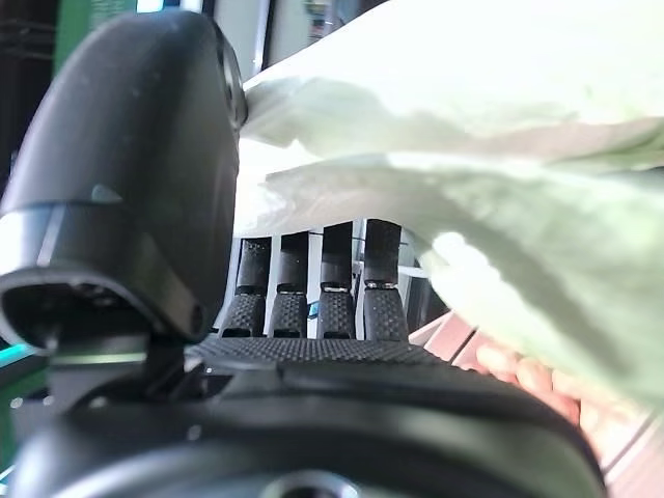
In this picture, how far from the camera is the surface at <100, 334>, in mm? Answer in a sentence. -> The distance between the lens and the surface at <100, 334> is 47 mm.
What is the range offset of the surface at <473, 351> behind the surface at <74, 390>, in mm? Answer in a sentence. -> The camera's distance to the surface at <473, 351> is greater than its distance to the surface at <74, 390> by 535 mm.
Please tell me the depth of the surface at <97, 348> as seen from the camera. [mm] Answer in a sentence. -> Seen from the camera, the surface at <97, 348> lies at a depth of 47 mm.
Let me know the depth of the surface at <84, 356>. [mm] Answer in a sentence. -> The camera is separated from the surface at <84, 356> by 46 mm.
Distance from the surface at <74, 390> to the surface at <97, 348>, in mm? Answer in a sentence. -> Taking depth into account, the surface at <97, 348> and the surface at <74, 390> are 7 mm apart.
how far between the surface at <473, 351> and the surface at <84, 356>
[mm] Answer in a sentence. -> The 3D distance between the surface at <473, 351> and the surface at <84, 356> comes to 660 mm.
